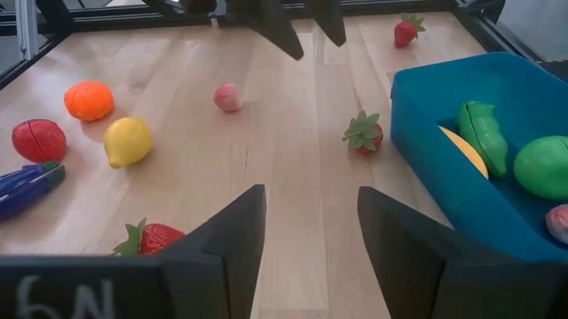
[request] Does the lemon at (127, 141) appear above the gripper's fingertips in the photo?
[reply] Yes
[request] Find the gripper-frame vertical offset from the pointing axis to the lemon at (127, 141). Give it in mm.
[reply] Down by 28 millimetres
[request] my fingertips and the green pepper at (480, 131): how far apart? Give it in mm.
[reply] Approximately 229 millimetres
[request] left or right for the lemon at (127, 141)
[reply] Left
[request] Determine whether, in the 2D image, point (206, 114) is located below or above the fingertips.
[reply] Above
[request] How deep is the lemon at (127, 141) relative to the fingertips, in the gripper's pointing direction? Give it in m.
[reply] Approximately 0.172 metres
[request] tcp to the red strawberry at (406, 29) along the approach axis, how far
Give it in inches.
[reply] Approximately 14.1 inches
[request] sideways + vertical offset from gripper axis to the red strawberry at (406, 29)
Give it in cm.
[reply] Right by 16.7 centimetres, up by 8.4 centimetres
